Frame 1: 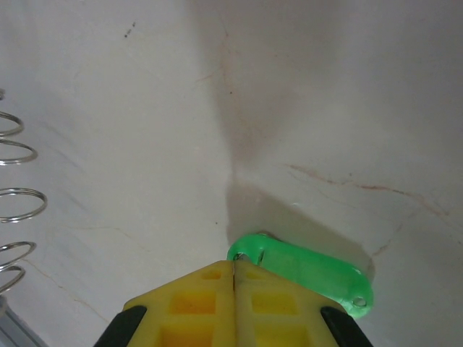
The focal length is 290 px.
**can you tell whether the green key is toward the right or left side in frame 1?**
Right.

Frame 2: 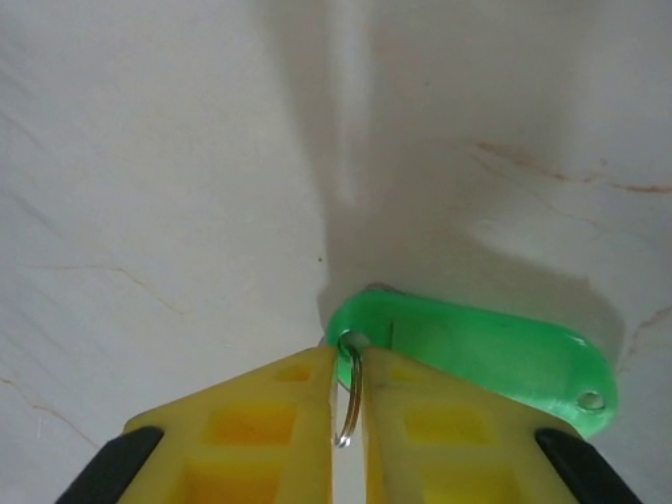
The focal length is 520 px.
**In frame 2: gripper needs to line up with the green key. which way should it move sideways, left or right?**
Right.

